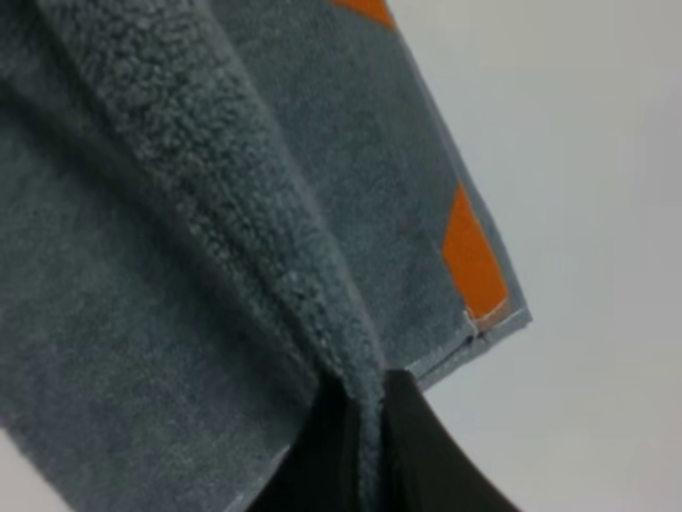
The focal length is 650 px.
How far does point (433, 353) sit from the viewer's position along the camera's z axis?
23.0 cm

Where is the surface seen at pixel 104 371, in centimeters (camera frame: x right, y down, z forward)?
(-7.1, 3.4, 19.5)

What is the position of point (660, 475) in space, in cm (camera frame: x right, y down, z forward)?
(13.0, 9.0, 26.8)

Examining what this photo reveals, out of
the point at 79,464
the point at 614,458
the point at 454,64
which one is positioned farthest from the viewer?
the point at 614,458

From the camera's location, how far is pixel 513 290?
23.8cm

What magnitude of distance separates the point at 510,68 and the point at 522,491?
0.515 ft

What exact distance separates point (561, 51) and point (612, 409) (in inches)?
5.46

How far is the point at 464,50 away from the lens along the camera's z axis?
0.23 metres

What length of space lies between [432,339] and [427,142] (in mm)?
69

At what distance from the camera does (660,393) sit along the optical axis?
26.5 cm

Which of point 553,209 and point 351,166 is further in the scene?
point 553,209

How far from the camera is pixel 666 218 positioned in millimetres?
259

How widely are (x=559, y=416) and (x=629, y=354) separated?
1.51 inches

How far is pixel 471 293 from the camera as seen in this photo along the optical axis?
232 mm

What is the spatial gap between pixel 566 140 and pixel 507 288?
0.06 metres

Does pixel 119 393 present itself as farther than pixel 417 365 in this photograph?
No

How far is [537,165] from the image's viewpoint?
239mm

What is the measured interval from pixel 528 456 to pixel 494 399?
0.090 ft

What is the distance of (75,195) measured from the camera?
18.9 centimetres

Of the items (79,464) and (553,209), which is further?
(553,209)

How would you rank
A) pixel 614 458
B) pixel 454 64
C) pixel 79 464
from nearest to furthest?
pixel 79 464, pixel 454 64, pixel 614 458

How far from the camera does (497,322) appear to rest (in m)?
0.24

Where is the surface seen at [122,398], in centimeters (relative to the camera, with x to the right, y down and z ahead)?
(-6.7, 4.3, 19.7)
